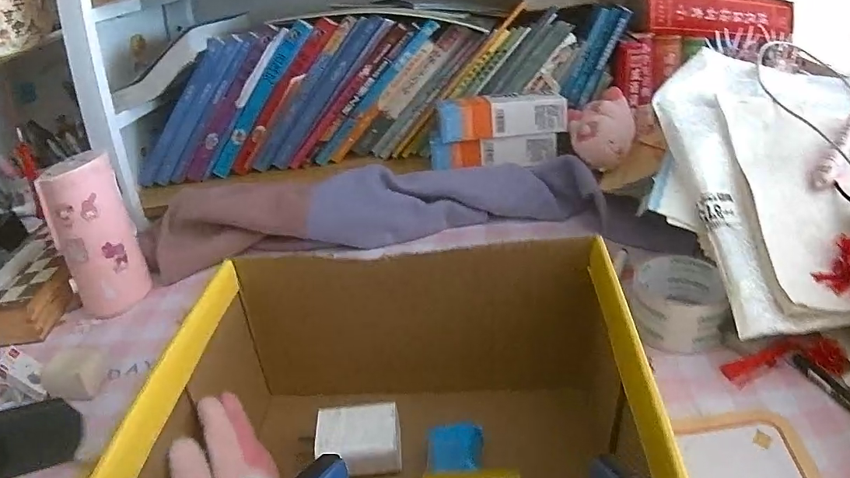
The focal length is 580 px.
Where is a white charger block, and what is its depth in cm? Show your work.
Position in the image: (362, 434)
Endpoints: (314, 444), (399, 437)
Size in the image = √((399 − 314)² + (444 − 437)²) = 85 px
True size ≈ 5.2 cm
Distance from the camera = focal length × true size / size in the image = 580 × 5.2 / 85 = 35.5 cm
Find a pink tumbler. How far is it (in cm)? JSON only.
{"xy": [81, 200], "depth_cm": 45.4}
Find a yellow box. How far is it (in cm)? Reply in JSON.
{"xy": [517, 340], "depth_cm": 37.3}
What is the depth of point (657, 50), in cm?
63.7
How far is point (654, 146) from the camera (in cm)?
59.9
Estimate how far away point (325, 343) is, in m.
0.38
